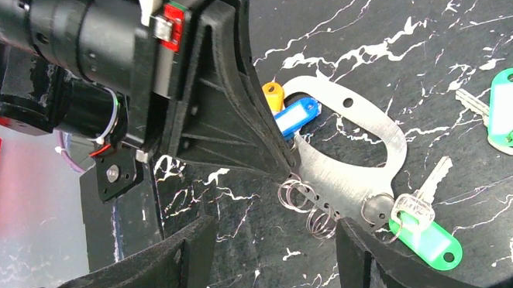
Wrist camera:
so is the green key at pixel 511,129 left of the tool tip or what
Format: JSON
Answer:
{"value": false}
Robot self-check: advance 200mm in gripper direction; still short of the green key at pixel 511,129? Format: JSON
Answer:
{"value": false}
